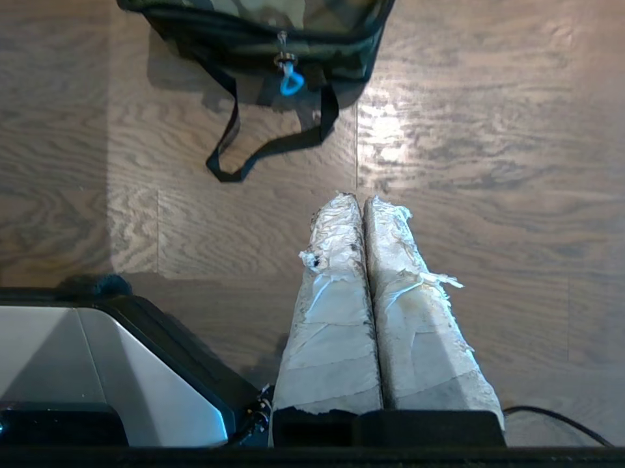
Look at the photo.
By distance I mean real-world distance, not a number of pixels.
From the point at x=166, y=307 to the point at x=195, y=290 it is 5 centimetres.
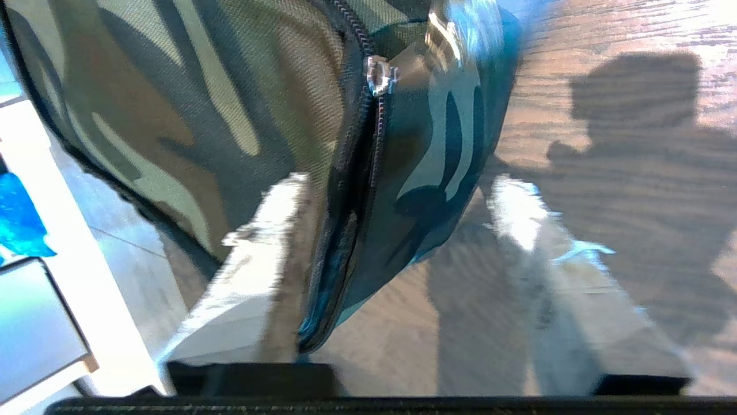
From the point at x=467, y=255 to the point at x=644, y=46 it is 19 centimetres.
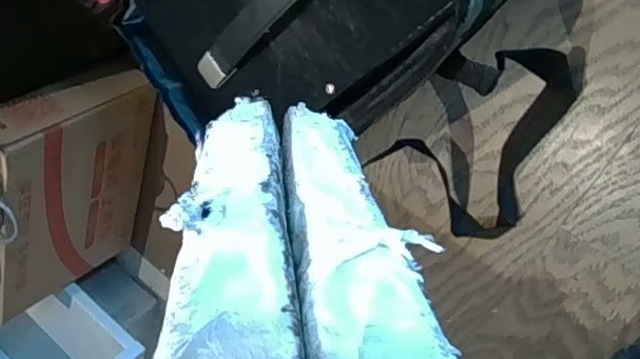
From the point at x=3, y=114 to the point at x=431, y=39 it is 48 centimetres.
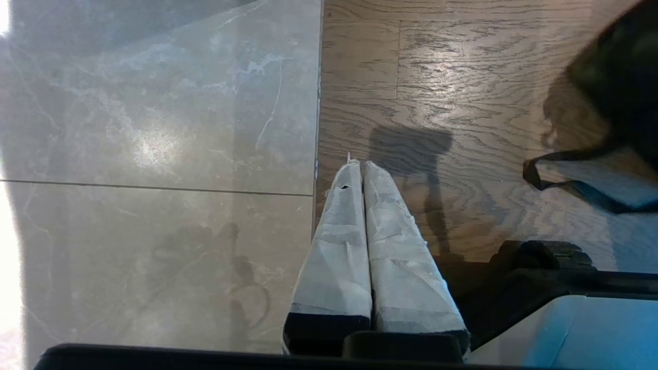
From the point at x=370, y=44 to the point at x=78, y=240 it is 63 centimetres.
